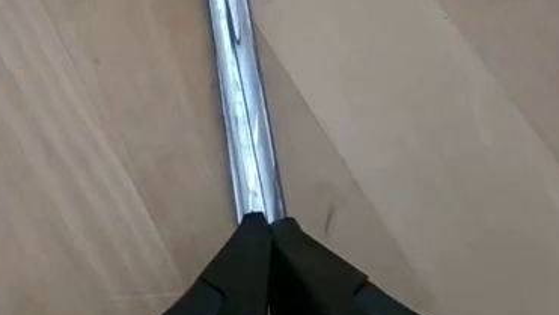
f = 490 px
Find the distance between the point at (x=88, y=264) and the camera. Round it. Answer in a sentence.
The camera is 10cm from the point at (x=88, y=264).
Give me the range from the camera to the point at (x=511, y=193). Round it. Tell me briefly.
Approximately 11cm.
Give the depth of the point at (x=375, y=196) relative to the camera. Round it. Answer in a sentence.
The point at (x=375, y=196) sits about 11cm away.
